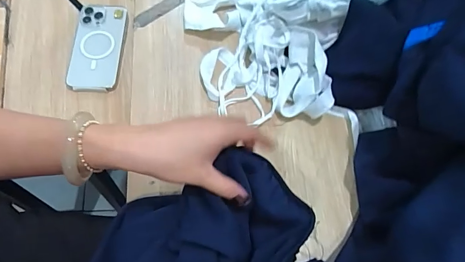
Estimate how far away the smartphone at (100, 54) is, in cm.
55.0
